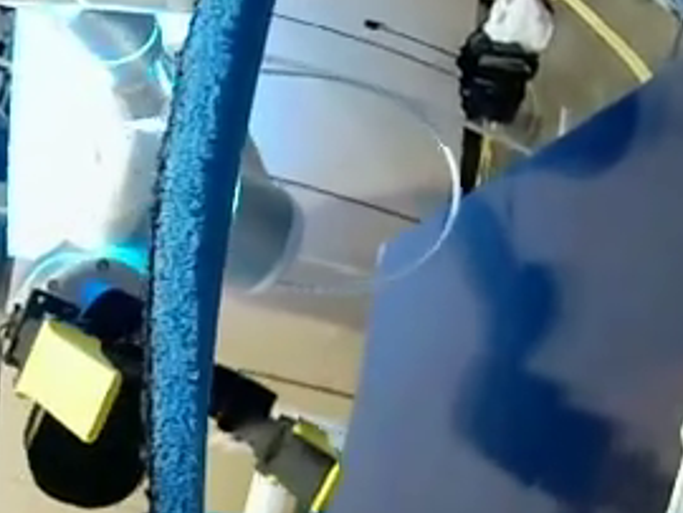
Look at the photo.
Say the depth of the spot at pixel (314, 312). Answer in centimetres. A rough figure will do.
220 centimetres

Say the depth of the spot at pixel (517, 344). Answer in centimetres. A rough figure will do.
55 centimetres

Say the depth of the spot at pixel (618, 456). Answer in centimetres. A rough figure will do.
36 centimetres

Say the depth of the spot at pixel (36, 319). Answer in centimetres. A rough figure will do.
19 centimetres

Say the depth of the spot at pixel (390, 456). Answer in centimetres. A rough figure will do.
76 centimetres

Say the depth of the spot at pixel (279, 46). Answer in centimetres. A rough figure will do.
231 centimetres

